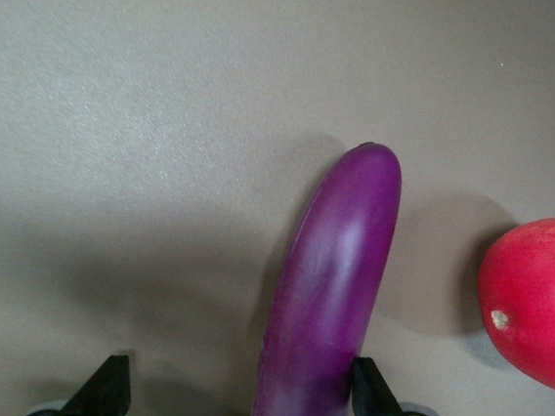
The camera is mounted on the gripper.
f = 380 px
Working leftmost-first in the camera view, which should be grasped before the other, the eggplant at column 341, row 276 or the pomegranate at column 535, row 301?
the eggplant
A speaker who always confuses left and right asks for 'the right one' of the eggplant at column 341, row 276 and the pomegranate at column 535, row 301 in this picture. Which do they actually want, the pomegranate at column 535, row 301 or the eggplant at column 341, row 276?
the eggplant
